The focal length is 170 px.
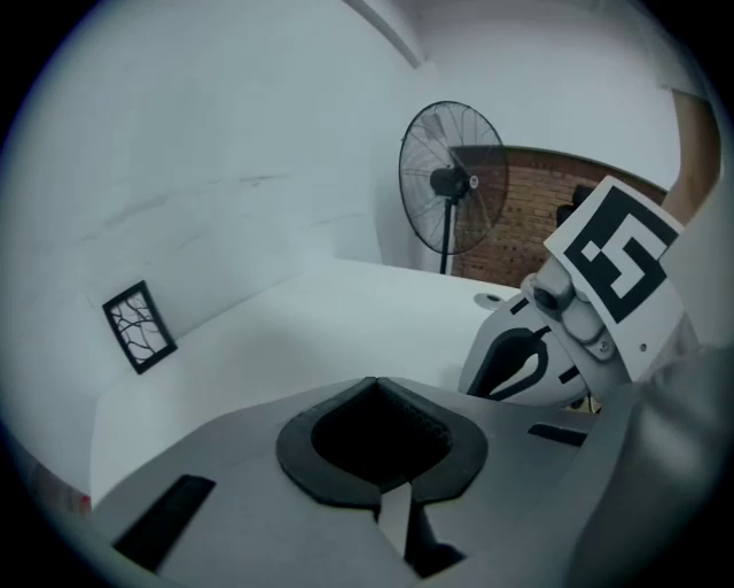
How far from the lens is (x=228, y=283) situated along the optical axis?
34.8cm

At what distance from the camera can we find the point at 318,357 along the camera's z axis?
23.2cm

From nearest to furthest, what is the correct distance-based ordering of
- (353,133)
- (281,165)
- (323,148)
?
(281,165)
(323,148)
(353,133)

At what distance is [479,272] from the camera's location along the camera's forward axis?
1549mm

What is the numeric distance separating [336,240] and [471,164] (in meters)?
0.90

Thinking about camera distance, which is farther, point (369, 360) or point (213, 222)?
point (213, 222)

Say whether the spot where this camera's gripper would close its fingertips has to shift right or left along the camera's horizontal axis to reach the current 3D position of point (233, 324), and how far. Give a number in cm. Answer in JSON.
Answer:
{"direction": "left", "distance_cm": 29.3}

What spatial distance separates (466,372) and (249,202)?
1.726 ft

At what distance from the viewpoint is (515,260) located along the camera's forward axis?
51.22 inches

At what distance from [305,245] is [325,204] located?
157 mm

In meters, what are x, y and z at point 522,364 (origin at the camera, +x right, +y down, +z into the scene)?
(0.140, 0.066, 0.121)

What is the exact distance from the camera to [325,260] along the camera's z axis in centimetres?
58.6

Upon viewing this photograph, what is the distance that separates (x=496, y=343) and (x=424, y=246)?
136.3 centimetres

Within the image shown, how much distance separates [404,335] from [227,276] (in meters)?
0.41

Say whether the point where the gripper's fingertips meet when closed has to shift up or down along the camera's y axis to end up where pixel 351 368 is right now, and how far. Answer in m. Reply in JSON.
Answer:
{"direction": "down", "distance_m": 0.045}

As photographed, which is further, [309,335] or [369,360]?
[309,335]

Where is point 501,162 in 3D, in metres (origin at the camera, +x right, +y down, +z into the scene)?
(0.754, -0.744, 0.702)

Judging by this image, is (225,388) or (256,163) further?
(256,163)

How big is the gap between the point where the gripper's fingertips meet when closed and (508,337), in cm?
10.5

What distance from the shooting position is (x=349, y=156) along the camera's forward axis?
0.56 m

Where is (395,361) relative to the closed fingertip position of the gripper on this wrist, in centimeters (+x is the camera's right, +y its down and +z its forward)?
(2.6, 3.7, 10.9)

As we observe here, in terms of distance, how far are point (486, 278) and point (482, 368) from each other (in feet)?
5.84

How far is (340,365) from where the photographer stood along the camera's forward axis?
0.22 meters

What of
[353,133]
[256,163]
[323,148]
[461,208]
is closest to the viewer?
[256,163]

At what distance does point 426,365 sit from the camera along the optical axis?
207 millimetres

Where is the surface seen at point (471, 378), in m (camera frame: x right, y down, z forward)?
(0.088, 0.074, 0.127)

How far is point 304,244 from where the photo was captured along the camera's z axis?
1.665 ft
